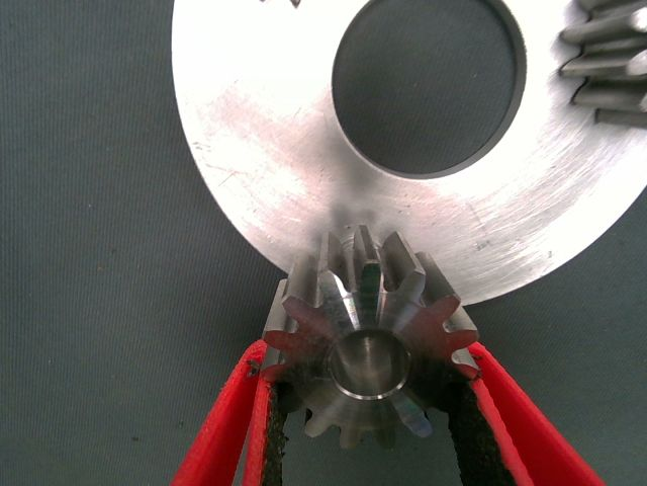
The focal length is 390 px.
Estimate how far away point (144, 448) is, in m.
0.165
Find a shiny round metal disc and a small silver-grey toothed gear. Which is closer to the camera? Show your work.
Shiny round metal disc: at (499, 220), depth: about 11.7 cm
Small silver-grey toothed gear: at (369, 333), depth: about 7.2 cm
Depths: 7.2 < 11.7
Answer: small silver-grey toothed gear
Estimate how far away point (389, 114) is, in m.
0.111
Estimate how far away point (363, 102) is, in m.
0.110
